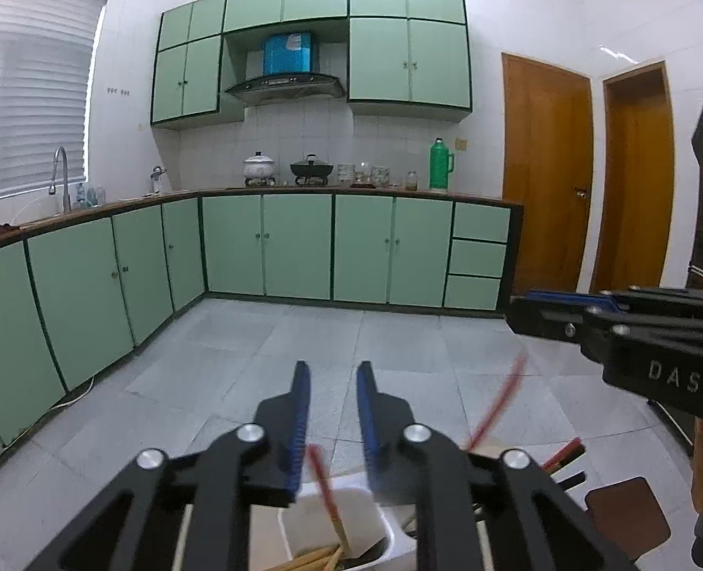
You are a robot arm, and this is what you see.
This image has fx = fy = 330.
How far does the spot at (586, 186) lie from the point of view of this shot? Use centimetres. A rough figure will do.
218 cm
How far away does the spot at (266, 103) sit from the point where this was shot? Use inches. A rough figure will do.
89 in
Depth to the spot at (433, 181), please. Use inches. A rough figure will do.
76 in
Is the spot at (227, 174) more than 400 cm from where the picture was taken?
no
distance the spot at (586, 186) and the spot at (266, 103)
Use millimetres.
2757 mm
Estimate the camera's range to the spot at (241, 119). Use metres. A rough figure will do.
2.34 m
